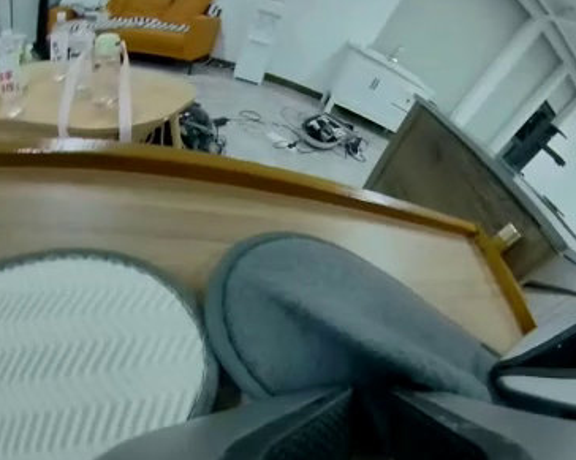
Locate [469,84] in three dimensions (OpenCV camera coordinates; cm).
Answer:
(221.2, -210.1, 242.1)

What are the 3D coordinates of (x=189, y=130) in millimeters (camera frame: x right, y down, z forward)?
(-431, -423, 1039)

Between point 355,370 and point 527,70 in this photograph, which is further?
point 527,70

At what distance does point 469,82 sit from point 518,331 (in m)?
3.724

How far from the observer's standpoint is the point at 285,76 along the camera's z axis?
8.678ft

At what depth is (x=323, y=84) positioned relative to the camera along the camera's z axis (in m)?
2.673

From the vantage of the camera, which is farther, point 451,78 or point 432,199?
point 451,78

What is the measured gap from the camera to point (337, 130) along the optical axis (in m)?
1.797

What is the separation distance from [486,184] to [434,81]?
3.278m

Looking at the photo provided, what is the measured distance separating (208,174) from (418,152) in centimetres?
43.3

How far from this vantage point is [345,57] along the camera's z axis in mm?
2425

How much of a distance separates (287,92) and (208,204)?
9.337ft

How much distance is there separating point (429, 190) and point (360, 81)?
2.375 meters

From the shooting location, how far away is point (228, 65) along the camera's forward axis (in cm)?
258.0

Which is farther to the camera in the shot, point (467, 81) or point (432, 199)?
point (467, 81)

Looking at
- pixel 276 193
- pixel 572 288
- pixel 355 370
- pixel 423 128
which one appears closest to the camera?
pixel 355 370

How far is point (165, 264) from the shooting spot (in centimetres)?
12.7

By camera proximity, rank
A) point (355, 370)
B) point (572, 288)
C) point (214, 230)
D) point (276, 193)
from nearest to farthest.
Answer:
point (355, 370) < point (214, 230) < point (276, 193) < point (572, 288)

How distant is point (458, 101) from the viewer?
2618mm

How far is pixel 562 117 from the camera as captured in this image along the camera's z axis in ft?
6.987

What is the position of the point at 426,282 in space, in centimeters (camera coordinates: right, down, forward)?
(11.1, 4.1, 16.9)

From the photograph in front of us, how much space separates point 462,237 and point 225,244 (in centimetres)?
25.0

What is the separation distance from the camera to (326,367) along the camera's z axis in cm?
8.9
